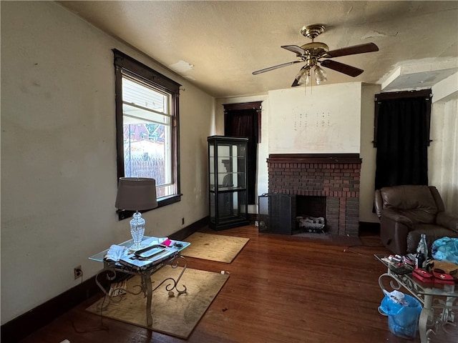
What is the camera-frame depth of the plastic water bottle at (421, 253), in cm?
187.5
